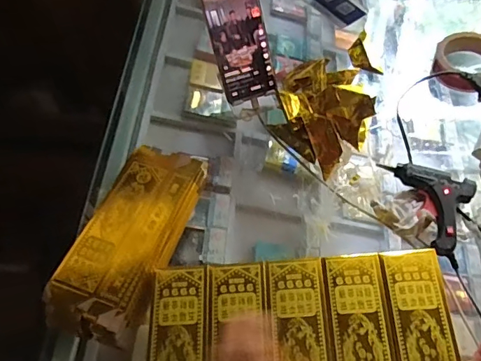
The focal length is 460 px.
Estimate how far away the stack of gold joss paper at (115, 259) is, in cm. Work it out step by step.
Endpoints: (170, 153), (82, 335)
True span ~ 25.9 cm
Span in the image = sqrt((170 - 82)**2 + (335 - 153)**2) = 202 px
Distance = focal length * true span / span in the image = 460 * 25.9 / 202 = 59.0 cm
